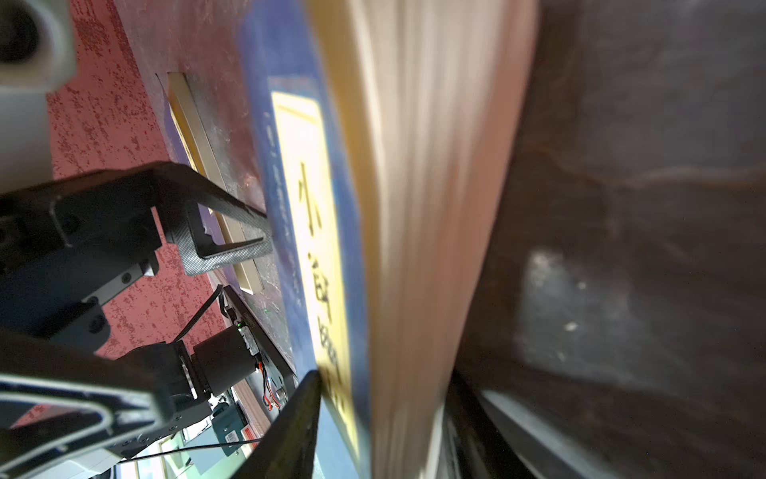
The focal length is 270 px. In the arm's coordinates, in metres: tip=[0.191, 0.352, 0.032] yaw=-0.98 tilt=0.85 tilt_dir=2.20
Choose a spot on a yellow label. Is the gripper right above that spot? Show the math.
Yellow label: at (328, 330)
Going straight down, the gripper lands at: (375, 387)
Offset right in the image ≈ -0.011 m
Offset up in the image ≈ 0.025 m
Image right, in the arm's axes = (cos(yaw), sin(yaw)) = (cos(-0.98), sin(-0.98)) = (0.557, -0.830)
Image up, in the arm's axes = (-sin(yaw), cos(yaw)) = (0.830, 0.557)
Move = offset right · image right + offset up · image up = -0.011 · (0.557, -0.830) + 0.025 · (0.830, 0.557) = (0.015, 0.023) m
Goal = tip + move = (0.191, 0.352) + (0.015, 0.023) = (0.206, 0.375) m
Length of the move = √(0.015² + 0.023²) = 0.027 m
Lined up (within 0.02 m)? 0.027 ≥ 0.02, so no
